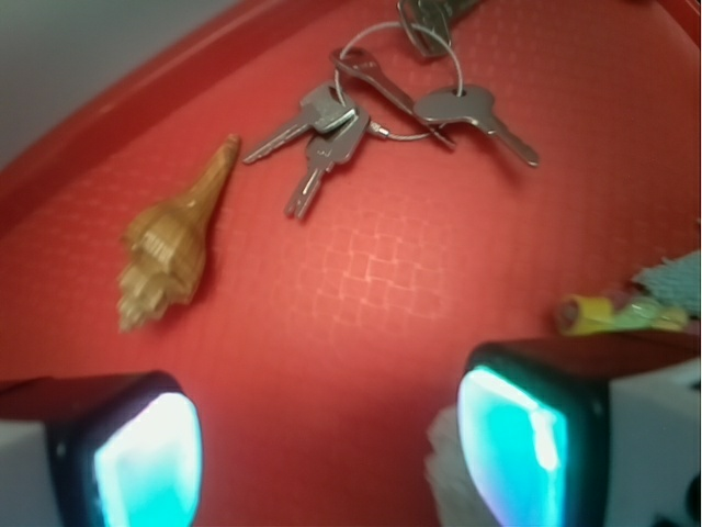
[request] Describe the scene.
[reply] A gripper with two dark fingers and glowing cyan pads is held over a red textured tray. In the tray are a bunch of keys on a wire ring and a tan spiral seashell. At the right are a small yellow and green item and some blue-grey fabric-like material, and a whitish object is partly hidden behind a finger.
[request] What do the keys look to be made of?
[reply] Silvery metal
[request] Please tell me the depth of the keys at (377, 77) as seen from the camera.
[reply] 142 mm
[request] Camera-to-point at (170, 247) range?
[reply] 119 mm
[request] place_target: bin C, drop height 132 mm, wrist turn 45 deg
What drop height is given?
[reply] 132 mm
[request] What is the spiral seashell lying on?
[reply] The red textured tray
